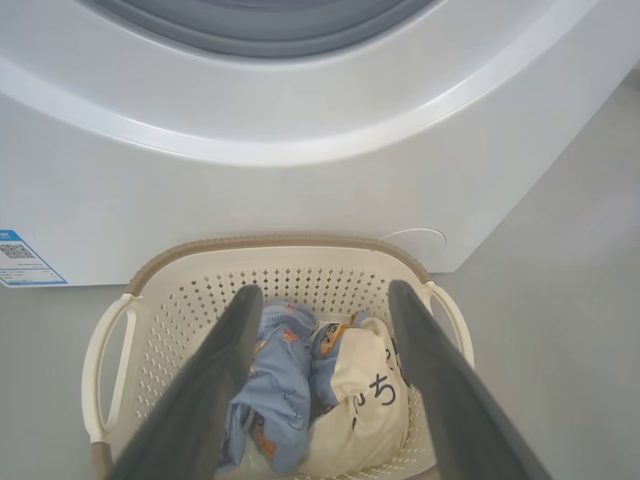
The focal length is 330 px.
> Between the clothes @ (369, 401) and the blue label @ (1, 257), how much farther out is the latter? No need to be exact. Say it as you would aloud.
six centimetres
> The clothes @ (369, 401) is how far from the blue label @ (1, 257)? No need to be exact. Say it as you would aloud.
forty centimetres
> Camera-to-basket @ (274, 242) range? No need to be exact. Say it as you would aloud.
thirty-five centimetres
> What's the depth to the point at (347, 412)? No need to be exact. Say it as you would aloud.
thirty centimetres
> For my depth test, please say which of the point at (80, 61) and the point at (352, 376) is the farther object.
the point at (352, 376)
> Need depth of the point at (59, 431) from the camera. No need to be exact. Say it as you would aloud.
thirty-three centimetres
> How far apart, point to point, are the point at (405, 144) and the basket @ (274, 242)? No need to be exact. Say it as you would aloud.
sixteen centimetres
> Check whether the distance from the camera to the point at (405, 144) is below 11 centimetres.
no
